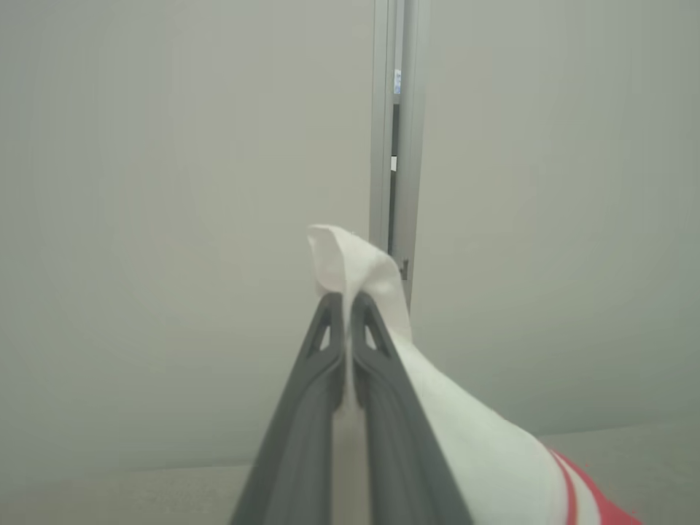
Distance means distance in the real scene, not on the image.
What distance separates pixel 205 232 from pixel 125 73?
9.05 inches

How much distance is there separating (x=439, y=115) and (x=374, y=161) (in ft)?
0.389

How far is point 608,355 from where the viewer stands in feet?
2.196

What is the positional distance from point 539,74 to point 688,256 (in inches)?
17.33

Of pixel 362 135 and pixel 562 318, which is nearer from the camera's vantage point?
pixel 362 135

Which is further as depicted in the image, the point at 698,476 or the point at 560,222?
the point at 560,222

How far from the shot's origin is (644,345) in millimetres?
669

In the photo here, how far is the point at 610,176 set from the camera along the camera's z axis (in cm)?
58.1

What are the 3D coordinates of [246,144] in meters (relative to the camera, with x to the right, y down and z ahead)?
(-0.145, -0.168, 0.513)

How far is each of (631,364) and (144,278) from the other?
89.5 cm

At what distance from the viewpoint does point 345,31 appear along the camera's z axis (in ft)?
1.614

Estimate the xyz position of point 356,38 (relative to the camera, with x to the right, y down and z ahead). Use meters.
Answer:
(0.010, -0.306, 0.495)

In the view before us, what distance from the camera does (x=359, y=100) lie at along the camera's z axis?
1.690 feet

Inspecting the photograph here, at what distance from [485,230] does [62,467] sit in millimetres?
861

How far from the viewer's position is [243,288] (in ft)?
1.849

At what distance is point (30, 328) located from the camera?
0.543 metres

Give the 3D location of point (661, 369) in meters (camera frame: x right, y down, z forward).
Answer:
(0.629, 0.215, 0.687)

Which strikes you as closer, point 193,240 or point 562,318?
point 193,240

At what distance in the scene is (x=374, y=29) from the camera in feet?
1.627

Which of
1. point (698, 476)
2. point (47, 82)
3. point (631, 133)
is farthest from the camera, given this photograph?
point (631, 133)

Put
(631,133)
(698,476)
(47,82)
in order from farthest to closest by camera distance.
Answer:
(631,133) → (47,82) → (698,476)

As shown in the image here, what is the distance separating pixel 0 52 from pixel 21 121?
0.087 m

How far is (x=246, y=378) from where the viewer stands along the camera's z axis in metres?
0.603
